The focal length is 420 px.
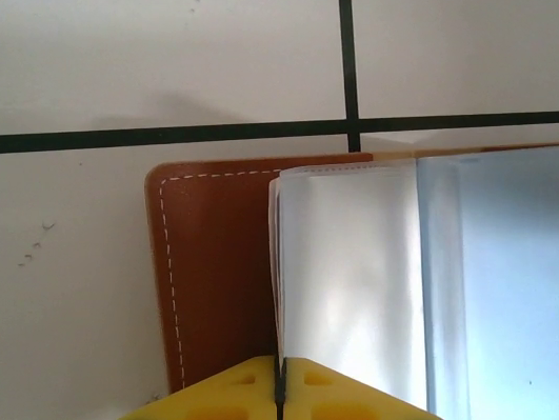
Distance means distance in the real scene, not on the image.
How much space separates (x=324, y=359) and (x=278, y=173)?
49 millimetres

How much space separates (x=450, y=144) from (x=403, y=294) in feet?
0.163

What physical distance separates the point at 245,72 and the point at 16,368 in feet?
0.293

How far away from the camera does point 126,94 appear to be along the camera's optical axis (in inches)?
3.85

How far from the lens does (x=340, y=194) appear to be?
10.7cm

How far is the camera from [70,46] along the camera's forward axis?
0.093 metres

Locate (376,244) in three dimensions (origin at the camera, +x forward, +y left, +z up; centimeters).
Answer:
(11.0, -2.5, -0.9)

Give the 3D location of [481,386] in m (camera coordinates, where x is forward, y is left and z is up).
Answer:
(0.123, -0.061, -0.053)

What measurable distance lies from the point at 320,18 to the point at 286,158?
39 mm

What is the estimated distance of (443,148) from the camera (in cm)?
12.8

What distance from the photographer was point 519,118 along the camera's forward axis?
138 millimetres

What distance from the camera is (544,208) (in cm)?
12.7

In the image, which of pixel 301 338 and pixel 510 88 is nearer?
pixel 301 338

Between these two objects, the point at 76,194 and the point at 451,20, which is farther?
the point at 451,20

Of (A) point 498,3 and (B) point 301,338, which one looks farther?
(A) point 498,3

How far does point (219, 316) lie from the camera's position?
103 millimetres

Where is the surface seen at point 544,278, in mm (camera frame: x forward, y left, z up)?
(128, -82, -21)

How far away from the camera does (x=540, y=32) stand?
0.455 feet

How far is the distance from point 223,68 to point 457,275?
0.086m

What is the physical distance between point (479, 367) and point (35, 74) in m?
0.141

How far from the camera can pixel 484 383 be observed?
0.123 meters
